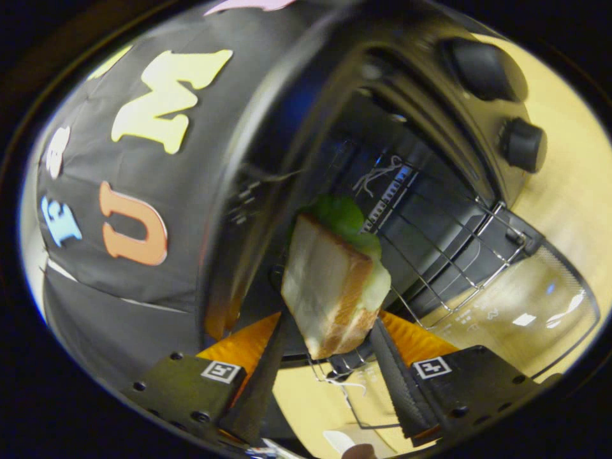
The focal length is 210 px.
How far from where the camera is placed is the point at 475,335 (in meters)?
0.110

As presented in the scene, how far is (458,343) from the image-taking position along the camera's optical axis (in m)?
0.121

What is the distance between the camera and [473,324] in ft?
0.382

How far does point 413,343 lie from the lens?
0.261 feet

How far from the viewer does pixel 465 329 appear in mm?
122

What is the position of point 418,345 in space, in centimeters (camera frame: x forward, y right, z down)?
(7.7, 5.6, 6.9)

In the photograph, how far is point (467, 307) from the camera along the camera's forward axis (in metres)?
0.130

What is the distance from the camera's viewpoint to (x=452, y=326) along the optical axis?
0.135 m

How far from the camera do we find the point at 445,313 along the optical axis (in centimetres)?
14.7
